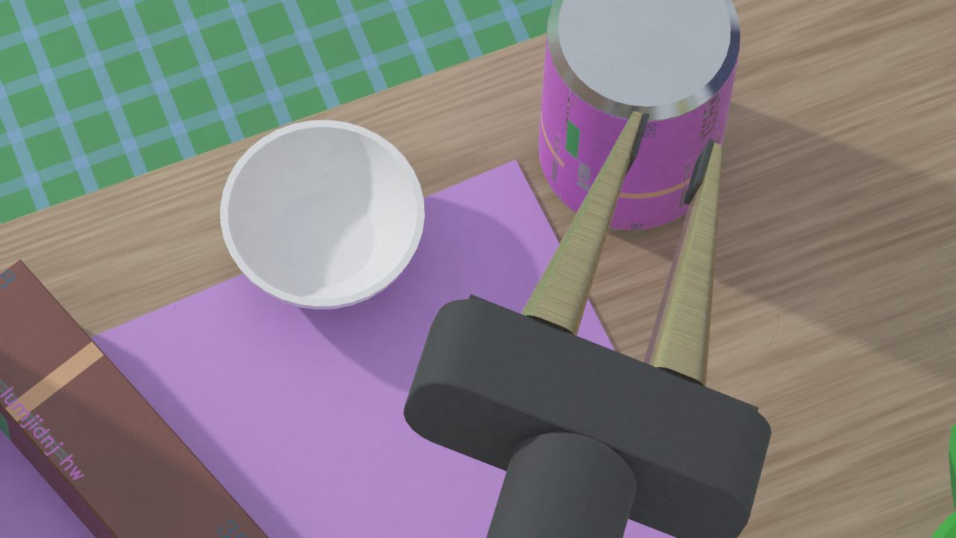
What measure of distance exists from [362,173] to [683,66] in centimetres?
15.6

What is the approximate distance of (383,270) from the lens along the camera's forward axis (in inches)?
63.68

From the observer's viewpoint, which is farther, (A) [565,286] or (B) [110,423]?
(B) [110,423]

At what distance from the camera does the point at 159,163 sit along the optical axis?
2.553 meters

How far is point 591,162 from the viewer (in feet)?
5.212

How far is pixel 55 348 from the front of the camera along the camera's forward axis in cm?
157.7

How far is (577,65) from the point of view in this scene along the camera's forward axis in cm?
154.8

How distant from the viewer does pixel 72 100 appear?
2569mm

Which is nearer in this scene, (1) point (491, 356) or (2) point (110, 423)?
(1) point (491, 356)

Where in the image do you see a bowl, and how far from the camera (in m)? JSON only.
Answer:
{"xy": [322, 214], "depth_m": 1.635}

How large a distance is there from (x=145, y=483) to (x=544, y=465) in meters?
0.233

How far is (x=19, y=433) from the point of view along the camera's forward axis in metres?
1.571

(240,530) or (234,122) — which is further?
(234,122)

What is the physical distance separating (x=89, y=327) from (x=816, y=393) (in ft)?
0.952

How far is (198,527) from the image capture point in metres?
1.548

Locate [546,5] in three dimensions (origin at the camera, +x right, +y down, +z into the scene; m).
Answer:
(0.044, -0.168, 2.602)

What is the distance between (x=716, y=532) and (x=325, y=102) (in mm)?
1190

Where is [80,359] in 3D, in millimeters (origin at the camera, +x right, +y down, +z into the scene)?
(-154, 35, 1575)
